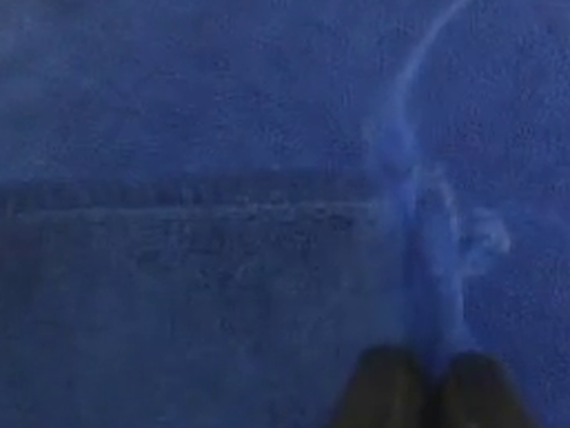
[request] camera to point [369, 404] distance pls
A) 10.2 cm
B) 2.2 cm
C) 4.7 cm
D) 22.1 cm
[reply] A) 10.2 cm
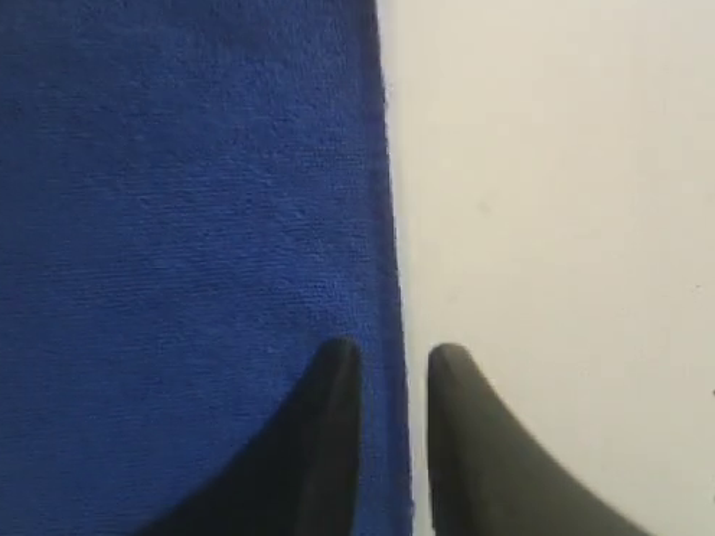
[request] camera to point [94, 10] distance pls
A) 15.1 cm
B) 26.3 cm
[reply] A) 15.1 cm
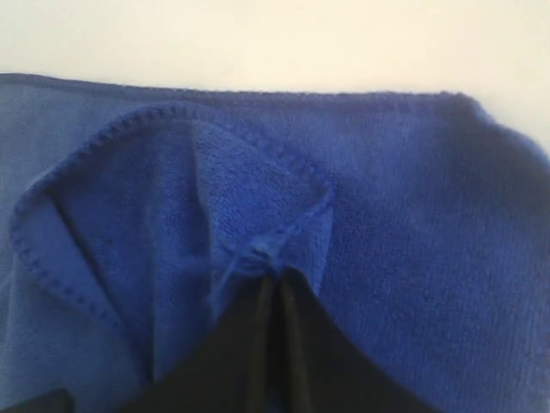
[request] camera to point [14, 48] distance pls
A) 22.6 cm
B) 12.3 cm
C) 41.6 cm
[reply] A) 22.6 cm
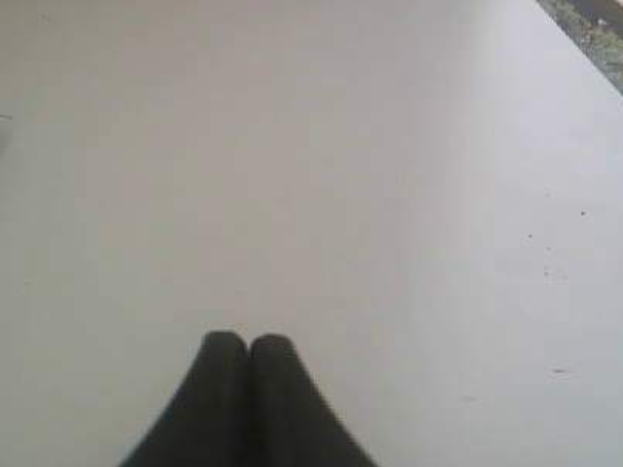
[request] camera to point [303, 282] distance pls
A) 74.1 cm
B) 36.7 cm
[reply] B) 36.7 cm
